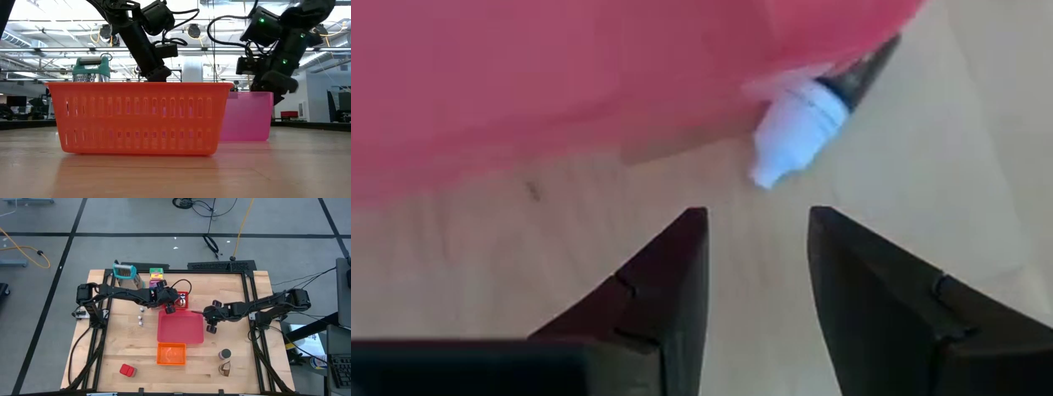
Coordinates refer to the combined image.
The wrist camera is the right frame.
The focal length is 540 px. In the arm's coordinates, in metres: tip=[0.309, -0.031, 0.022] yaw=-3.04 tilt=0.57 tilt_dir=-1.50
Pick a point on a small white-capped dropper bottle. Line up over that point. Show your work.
Small white-capped dropper bottle: at (810, 119)
Going straight down, the gripper lands at: (744, 232)
Error right in the picture ~ 0.015 m
Error up in the picture ~ 0.025 m
Picture right, in the arm's axes = (cos(yaw), sin(yaw)) = (cos(-3.04), sin(-3.04)) = (-0.995, -0.101)
Picture up, in the arm's axes = (-sin(yaw), cos(yaw)) = (0.101, -0.995)
Move = error right * picture right + error up * picture up = 0.015 * (-0.995, -0.101) + 0.025 * (0.101, -0.995) = (-0.012, -0.026) m
New position = tip + move = (0.309, -0.031) + (-0.012, -0.026) = (0.297, -0.057) m
Distance to move = sqrt((-0.012)**2 + (-0.026)**2) = 0.029 m
Lined up to begin with (within 0.02 m)? 0.029 >= 0.02, so no
